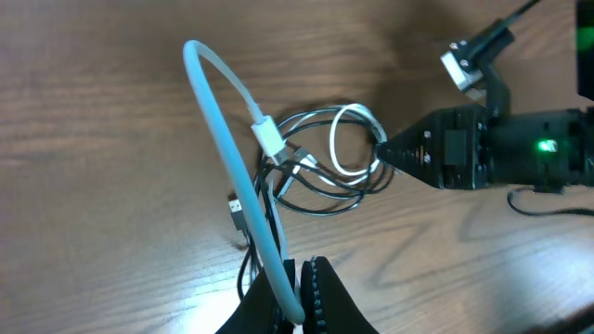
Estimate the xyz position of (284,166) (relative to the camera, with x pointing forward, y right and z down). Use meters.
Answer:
(0.334, -0.016, -0.001)

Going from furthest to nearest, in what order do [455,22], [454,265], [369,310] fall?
[455,22] → [454,265] → [369,310]

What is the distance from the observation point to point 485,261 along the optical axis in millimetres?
403

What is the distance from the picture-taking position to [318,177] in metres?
0.351

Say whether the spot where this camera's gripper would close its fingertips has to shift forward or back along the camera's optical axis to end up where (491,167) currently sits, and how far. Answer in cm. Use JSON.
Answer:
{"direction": "forward", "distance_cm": 13.4}

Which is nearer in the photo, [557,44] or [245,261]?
[245,261]

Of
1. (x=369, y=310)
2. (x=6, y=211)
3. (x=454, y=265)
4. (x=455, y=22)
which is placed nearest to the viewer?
(x=6, y=211)

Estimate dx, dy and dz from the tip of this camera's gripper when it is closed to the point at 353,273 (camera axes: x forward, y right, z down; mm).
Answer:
(257, 64, 90)

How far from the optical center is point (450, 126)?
235 mm

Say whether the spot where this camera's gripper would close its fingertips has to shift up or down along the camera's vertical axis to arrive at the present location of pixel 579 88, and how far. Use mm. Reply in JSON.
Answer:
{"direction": "up", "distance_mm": 82}

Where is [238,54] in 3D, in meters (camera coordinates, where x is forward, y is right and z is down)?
(0.338, -0.069, -0.127)

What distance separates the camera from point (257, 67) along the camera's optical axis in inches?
13.47

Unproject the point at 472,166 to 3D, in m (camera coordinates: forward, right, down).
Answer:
(0.223, 0.129, -0.001)

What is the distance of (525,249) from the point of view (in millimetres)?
422

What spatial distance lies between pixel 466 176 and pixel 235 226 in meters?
0.224

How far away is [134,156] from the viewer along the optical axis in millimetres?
302

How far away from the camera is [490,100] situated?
0.811ft

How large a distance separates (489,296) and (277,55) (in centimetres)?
41.5

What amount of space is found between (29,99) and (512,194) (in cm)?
58.5

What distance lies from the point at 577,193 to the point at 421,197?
279 mm

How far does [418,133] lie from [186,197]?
0.768ft

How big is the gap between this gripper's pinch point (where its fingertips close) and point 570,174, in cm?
20.9

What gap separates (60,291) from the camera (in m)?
0.277

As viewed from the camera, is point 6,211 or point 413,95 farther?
point 413,95

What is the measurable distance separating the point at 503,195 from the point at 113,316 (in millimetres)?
494

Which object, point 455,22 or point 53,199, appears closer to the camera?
point 53,199

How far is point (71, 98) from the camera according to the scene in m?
0.291
